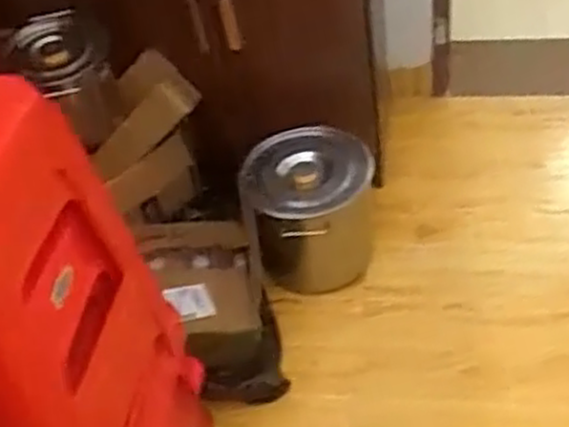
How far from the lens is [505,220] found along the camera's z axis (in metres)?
1.737

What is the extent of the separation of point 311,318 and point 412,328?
21.2 cm

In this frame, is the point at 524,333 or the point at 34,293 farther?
the point at 524,333

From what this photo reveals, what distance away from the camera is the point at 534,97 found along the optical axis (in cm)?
206.5

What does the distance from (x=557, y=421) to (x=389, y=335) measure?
1.186 feet

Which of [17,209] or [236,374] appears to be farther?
[236,374]

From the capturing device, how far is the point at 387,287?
1.654 metres

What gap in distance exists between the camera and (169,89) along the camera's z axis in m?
1.607

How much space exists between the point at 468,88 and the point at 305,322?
0.898m

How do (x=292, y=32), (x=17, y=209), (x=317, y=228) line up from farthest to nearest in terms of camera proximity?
(x=292, y=32)
(x=317, y=228)
(x=17, y=209)

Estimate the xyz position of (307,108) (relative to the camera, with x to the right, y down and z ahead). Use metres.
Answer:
(0.054, -0.238, 1.714)

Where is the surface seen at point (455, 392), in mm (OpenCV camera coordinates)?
(332, 345, 1461)

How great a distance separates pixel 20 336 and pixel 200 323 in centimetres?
58.5

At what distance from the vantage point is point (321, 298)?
163.9cm

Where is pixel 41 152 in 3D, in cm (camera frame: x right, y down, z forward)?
(-27.7, -7.0, 87.9)

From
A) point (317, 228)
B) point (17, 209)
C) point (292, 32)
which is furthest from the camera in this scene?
point (292, 32)

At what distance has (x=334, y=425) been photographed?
1433 millimetres

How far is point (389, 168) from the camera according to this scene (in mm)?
1892

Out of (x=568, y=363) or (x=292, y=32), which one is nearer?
(x=568, y=363)

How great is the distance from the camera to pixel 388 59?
2057 millimetres

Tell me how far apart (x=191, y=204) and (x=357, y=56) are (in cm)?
51.4

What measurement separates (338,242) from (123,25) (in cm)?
66.4

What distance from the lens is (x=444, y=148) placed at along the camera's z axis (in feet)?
6.349
